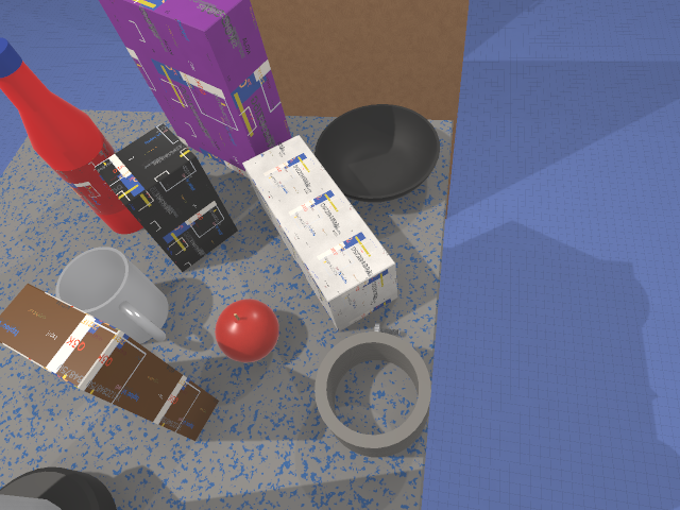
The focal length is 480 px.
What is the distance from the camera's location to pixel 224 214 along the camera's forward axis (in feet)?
1.701

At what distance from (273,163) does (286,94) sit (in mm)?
597

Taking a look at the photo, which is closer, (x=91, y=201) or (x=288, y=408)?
(x=288, y=408)

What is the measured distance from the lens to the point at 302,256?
43.8 centimetres

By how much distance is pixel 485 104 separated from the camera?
1.533 meters

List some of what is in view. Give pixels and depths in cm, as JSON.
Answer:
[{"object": "box", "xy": [103, 361], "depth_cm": 29.5}, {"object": "bowl", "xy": [378, 152], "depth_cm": 57.9}]

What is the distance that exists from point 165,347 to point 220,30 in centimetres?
30.8

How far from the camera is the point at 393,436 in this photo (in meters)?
0.371

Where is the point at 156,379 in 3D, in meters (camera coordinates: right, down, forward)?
(-0.135, 0.092, 0.351)

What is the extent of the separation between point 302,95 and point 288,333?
2.295 ft

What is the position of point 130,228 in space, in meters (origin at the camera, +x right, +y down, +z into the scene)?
(-0.248, -0.031, 0.564)

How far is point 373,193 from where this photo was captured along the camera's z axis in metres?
0.548

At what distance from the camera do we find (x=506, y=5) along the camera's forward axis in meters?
1.773

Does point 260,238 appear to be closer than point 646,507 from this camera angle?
Yes

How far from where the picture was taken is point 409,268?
0.498m

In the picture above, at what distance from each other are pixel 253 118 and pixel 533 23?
159.0cm

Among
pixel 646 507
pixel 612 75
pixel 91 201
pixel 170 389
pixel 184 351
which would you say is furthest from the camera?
pixel 612 75

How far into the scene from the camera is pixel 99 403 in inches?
18.39
